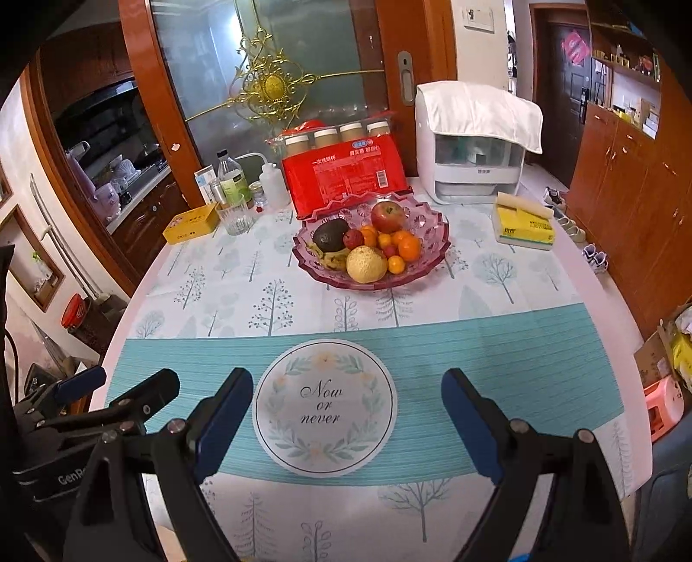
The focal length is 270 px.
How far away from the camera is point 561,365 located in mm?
300

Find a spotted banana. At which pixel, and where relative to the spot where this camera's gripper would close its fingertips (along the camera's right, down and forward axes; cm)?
(331, 258), offset (-2.6, -10.0, 30.0)

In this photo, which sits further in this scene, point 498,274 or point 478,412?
point 498,274

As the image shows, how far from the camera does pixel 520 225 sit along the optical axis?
439 mm

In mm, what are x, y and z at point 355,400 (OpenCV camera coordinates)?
(11, 138, 334)

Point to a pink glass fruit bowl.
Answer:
(433,229)

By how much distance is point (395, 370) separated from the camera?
0.353 metres

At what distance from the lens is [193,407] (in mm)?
348

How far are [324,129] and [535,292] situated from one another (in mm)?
563

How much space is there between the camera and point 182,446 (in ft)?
0.210

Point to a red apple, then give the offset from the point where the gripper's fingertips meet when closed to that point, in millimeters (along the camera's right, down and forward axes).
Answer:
[388, 216], offset (75, -183, 332)

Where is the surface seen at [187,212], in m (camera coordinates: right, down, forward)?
(-0.506, -0.269, 0.699)

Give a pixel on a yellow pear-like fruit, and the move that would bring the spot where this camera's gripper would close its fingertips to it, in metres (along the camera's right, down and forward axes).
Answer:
(365, 263), offset (0.028, -0.088, 0.274)

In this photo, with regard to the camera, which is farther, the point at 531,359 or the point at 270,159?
the point at 270,159

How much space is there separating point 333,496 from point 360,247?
36.3 centimetres

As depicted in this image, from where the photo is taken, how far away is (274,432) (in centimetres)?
31.6

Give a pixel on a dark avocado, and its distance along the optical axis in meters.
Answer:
[331, 234], 0.448 meters

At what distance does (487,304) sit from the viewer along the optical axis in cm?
39.5

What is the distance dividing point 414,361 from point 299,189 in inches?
17.44

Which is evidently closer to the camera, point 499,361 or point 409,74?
point 499,361

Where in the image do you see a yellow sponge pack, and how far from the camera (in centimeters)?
(523, 223), 43.7 centimeters

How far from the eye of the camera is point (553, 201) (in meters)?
1.724

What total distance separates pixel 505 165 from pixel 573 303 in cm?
34.7
